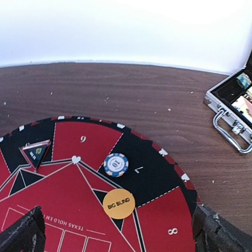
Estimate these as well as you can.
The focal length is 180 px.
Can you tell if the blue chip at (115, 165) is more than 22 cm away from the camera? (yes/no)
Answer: Yes
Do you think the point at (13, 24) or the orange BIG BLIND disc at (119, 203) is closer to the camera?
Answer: That would be the orange BIG BLIND disc at (119, 203).
